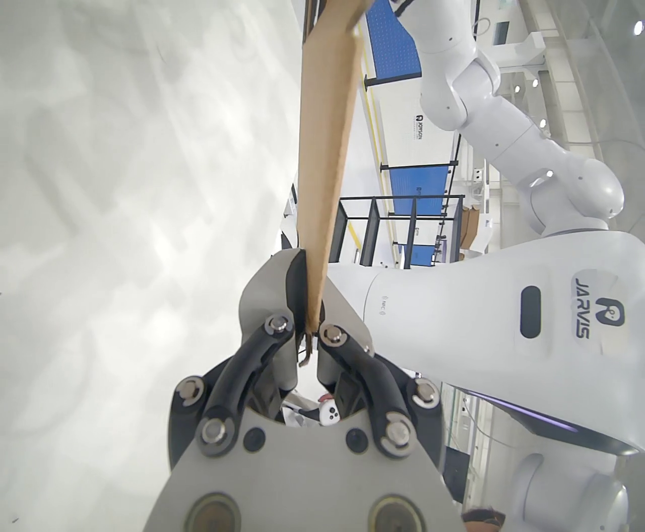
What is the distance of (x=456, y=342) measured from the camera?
1.233ft

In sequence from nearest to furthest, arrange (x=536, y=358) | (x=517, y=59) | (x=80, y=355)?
(x=80, y=355) → (x=536, y=358) → (x=517, y=59)

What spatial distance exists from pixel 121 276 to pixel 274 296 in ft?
0.650

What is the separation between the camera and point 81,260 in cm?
18.8

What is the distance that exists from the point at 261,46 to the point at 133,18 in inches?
8.81

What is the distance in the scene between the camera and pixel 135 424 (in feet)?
0.784

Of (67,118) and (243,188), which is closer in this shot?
(67,118)

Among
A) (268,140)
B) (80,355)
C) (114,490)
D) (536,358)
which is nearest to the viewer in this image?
(80,355)

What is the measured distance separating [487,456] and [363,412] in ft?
18.206

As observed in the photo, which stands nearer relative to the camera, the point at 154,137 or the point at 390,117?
the point at 154,137

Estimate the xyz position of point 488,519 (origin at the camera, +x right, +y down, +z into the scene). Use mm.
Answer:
(411, 566, 482)

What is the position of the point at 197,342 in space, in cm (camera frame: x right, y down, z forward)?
(-14.5, 9.5, 31.3)

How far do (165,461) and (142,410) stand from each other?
0.275 feet

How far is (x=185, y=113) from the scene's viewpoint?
0.260 meters

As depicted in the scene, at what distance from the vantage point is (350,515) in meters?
0.045

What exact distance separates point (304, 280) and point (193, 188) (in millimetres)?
238

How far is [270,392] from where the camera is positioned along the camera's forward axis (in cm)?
8.7

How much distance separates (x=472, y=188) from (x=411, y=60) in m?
2.602

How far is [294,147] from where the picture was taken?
499 mm

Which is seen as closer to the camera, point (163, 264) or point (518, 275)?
point (163, 264)

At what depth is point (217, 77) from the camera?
0.294m

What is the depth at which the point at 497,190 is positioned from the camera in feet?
14.336

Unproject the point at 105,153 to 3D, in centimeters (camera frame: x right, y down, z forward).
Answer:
(-17.4, -10.0, 19.5)
